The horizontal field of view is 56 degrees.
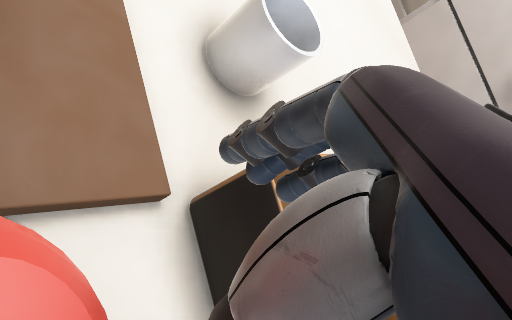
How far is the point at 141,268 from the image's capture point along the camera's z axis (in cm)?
32.3

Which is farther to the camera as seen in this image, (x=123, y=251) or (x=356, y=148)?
(x=123, y=251)

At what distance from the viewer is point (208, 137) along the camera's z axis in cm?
41.1

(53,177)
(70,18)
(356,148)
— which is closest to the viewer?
(356,148)

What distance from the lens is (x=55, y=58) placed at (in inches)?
12.67

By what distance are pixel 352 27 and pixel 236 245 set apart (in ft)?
1.51

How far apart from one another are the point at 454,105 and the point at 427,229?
1.21 inches

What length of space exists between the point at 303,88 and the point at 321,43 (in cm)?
11.1

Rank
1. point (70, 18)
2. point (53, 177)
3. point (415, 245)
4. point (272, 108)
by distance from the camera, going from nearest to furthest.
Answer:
point (415, 245) → point (272, 108) → point (53, 177) → point (70, 18)

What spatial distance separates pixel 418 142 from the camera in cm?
7.8

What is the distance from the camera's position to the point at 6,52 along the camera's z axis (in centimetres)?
30.0

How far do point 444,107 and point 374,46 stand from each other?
0.66m

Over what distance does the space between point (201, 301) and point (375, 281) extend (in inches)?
11.31

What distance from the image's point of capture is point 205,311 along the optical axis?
344 millimetres

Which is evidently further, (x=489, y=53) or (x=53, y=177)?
(x=489, y=53)

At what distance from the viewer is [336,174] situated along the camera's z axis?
17.0cm

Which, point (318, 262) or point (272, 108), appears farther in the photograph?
point (272, 108)

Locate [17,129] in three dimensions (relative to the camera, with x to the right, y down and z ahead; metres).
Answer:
(-0.140, -0.018, 0.286)

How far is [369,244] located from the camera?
75 millimetres

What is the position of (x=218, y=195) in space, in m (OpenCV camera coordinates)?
(-0.026, 0.025, 0.340)

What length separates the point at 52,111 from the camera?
1.003 feet

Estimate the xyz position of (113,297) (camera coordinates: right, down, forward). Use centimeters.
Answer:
(-8.9, 8.5, 30.2)

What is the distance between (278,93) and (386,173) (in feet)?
1.40
